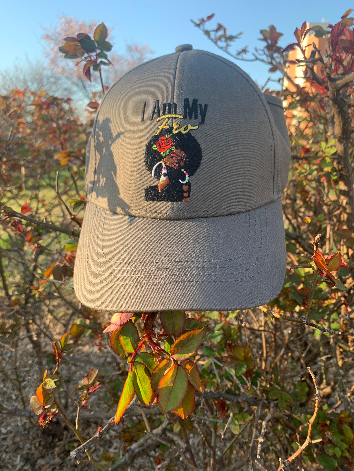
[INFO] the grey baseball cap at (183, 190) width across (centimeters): 17
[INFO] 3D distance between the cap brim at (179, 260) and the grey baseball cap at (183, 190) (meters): 0.06
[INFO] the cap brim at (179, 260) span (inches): 7
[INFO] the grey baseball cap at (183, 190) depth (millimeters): 293
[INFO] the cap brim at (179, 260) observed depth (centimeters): 27
